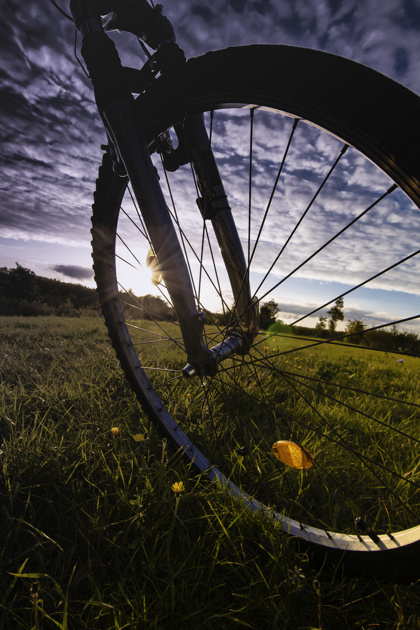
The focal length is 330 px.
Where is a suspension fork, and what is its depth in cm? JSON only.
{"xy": [148, 194], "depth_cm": 37.2}
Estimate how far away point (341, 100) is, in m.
0.274
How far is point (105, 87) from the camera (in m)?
0.378
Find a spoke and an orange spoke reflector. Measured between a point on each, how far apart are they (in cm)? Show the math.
Spoke: pixel (250, 180), depth ≈ 36.4 cm
Orange spoke reflector: pixel (291, 454), depth ≈ 41.3 cm
Offset in the image plane ≈ 32.6 cm
Depth offset = 41.3 - 36.4 = 4.9 cm
Straight-line distance = sqrt(offset in the image plane^2 + depth offset^2) = sqrt(32.6^2 + 4.9^2) = 33.0 cm
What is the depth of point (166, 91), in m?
0.367
